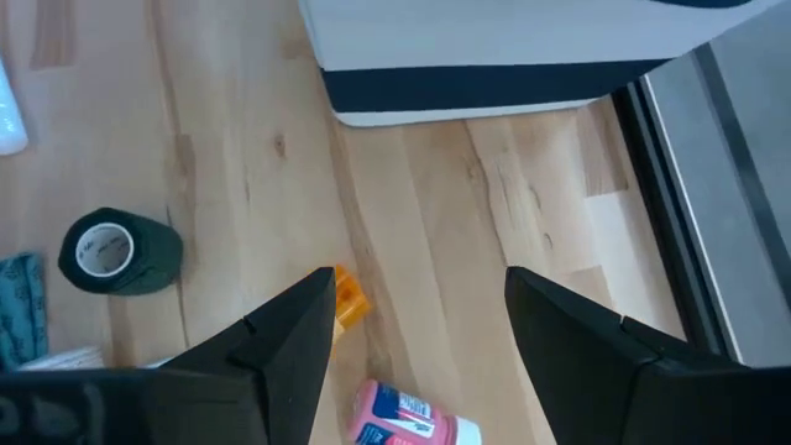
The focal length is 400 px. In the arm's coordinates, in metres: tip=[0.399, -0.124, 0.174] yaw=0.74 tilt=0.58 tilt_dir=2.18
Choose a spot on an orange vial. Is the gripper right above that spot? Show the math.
Orange vial: pixel (350, 297)
Spot straight below the gripper: (386, 302)
Gap right in the picture ≈ -0.024 m
Gap up in the picture ≈ 0.003 m
Picture right, in the arm's axes = (cos(yaw), sin(yaw)) = (cos(0.74), sin(0.74)) = (0.738, 0.674)
Picture up, in the arm's axes = (-sin(yaw), cos(yaw)) = (-0.674, 0.738)
Move = gap right × picture right + gap up × picture up = -0.024 × (0.738, 0.674) + 0.003 × (-0.674, 0.738) = (-0.020, -0.014) m
Target = tip + move = (0.399, -0.124) + (-0.020, -0.014) = (0.379, -0.138) m
Distance to move = √((-0.020)² + (-0.014)²) = 0.024 m
Lined up (within 0.02 m)? 0.024 ≥ 0.02, so no
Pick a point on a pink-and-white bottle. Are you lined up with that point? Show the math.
Pink-and-white bottle: pixel (408, 419)
Spot straight below the gripper: (386, 302)
Gap right in the picture ≈ 0.012 m
Gap up in the picture ≈ -0.069 m
Picture right, in the arm's axes = (cos(yaw), sin(yaw)) = (cos(0.74), sin(0.74)) = (0.738, 0.674)
Picture up, in the arm's axes = (-sin(yaw), cos(yaw)) = (-0.674, 0.738)
Move = gap right × picture right + gap up × picture up = 0.012 × (0.738, 0.674) + (-0.069) × (-0.674, 0.738) = (0.055, -0.043) m
Target = tip + move = (0.399, -0.124) + (0.055, -0.043) = (0.454, -0.167) m
Distance to move = √(0.055² + (-0.043)²) = 0.070 m
Lined up (within 0.02 m)? 0.070 ≥ 0.02, so no
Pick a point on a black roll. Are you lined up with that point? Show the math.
Black roll: pixel (118, 252)
Spot straight below the gripper: (386, 302)
Gap right in the picture ≈ -0.160 m
Gap up in the picture ≈ 0.026 m
Picture right, in the arm's axes = (cos(yaw), sin(yaw)) = (cos(0.74), sin(0.74)) = (0.738, 0.674)
Picture up, in the arm's axes = (-sin(yaw), cos(yaw)) = (-0.674, 0.738)
Move = gap right × picture right + gap up × picture up = -0.160 × (0.738, 0.674) + 0.026 × (-0.674, 0.738) = (-0.136, -0.089) m
Target = tip + move = (0.399, -0.124) + (-0.136, -0.089) = (0.263, -0.213) m
Distance to move = √((-0.136)² + (-0.089)²) = 0.163 m
Lined up (within 0.02 m)? 0.163 ≥ 0.02, so no
